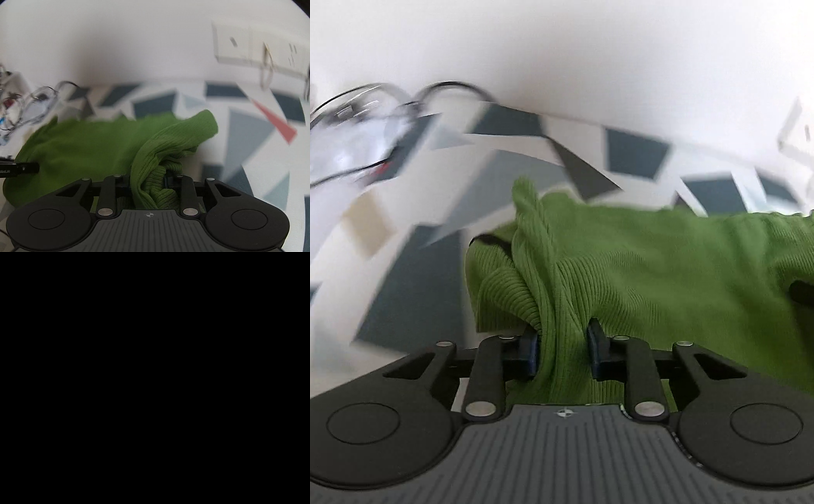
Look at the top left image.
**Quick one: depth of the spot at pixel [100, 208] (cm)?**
6.1 cm

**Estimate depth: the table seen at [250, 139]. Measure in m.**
0.206 m

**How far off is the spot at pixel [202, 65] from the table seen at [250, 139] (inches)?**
8.7 in

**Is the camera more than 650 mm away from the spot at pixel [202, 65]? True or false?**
false

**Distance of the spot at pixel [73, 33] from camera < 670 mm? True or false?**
true

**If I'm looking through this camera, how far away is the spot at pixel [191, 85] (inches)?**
13.7 in

